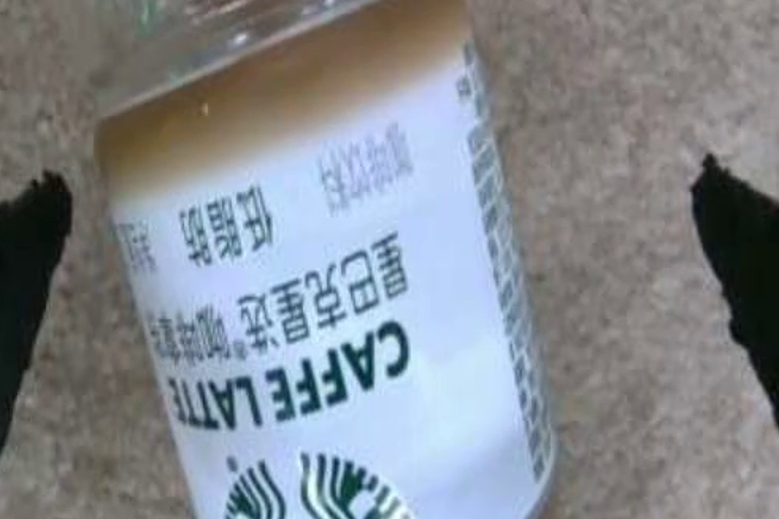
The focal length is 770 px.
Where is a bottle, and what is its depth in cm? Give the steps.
Location: (314, 373)
Opposite edges: (109, 205), (486, 110)
Apparent size = √((486 − 109)² + (205 − 110)²) = 389 px
Actual size ≈ 4.6 cm
Depth = focal length × actual size / apparent size = 770 × 4.6 / 389 = 9.1 cm
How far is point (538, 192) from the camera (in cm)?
13.5
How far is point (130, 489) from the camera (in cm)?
13.9
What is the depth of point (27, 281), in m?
0.11
